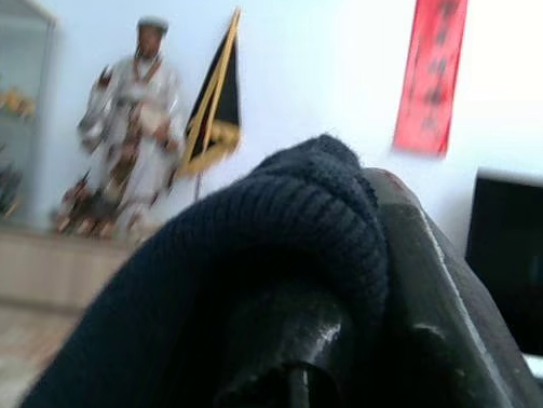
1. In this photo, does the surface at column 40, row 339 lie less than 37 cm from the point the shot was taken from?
No
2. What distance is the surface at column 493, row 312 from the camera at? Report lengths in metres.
0.066
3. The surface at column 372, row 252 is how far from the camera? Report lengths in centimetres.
6.0
